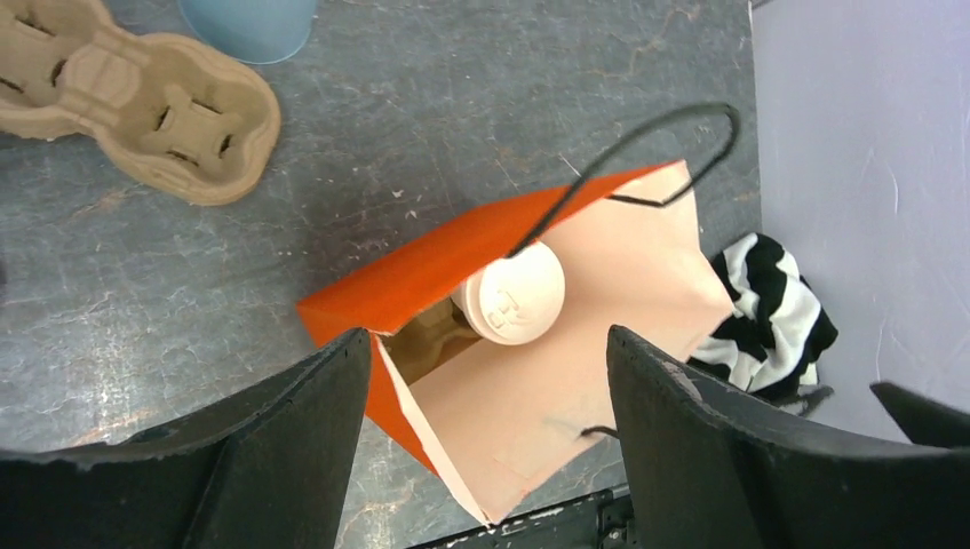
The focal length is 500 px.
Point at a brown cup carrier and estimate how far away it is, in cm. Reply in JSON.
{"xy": [173, 105], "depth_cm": 37.3}
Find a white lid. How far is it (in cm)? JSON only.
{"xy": [510, 297], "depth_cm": 38.9}
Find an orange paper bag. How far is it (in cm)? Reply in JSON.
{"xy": [490, 416], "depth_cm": 33.4}
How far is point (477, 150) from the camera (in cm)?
53.5
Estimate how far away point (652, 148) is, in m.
0.667
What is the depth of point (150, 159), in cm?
33.2
